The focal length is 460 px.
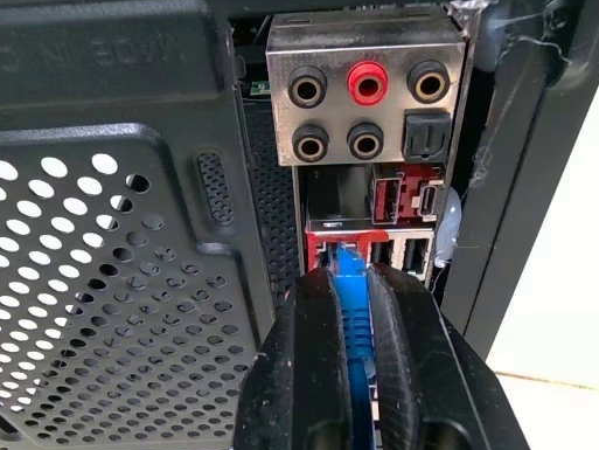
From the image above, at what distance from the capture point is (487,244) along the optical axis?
105mm

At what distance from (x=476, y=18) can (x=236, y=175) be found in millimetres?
55

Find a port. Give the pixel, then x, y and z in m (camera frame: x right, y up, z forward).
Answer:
[332,243], at (0.009, -0.005, 0.120)

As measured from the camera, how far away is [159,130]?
9.2 centimetres

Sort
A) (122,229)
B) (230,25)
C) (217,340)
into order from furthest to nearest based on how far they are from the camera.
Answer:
1. (217,340)
2. (122,229)
3. (230,25)

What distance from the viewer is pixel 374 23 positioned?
9.2 cm

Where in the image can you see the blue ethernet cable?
(352, 311)

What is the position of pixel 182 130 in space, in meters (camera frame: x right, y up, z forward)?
(-0.023, 0.019, 0.092)

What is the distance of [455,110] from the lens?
9.3 centimetres

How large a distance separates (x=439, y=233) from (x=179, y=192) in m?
0.062

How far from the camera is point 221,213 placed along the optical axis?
0.109 meters

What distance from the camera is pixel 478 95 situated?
0.093 metres

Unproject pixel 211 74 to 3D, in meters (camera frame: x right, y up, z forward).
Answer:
(-0.016, 0.027, 0.084)

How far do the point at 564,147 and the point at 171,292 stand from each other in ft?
0.320

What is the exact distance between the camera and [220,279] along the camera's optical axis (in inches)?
4.72

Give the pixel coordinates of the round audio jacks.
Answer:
[366,81]

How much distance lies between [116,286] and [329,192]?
0.062 m

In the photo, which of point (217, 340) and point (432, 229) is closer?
point (432, 229)

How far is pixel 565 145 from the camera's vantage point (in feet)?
0.293

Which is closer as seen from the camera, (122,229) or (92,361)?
(122,229)
